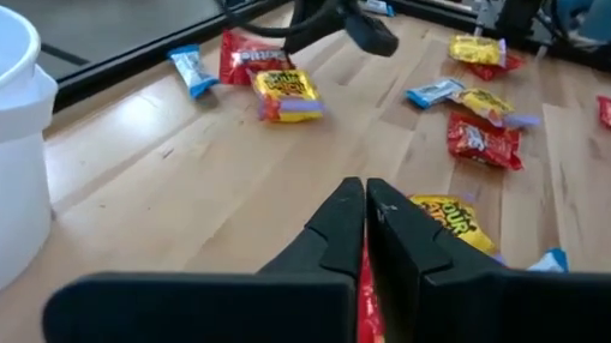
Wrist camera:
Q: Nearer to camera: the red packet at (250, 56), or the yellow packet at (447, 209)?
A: The yellow packet
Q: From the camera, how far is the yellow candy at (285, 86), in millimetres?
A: 377 millimetres
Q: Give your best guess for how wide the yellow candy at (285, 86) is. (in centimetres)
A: 6 centimetres
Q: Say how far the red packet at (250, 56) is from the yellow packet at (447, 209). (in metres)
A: 0.26 metres
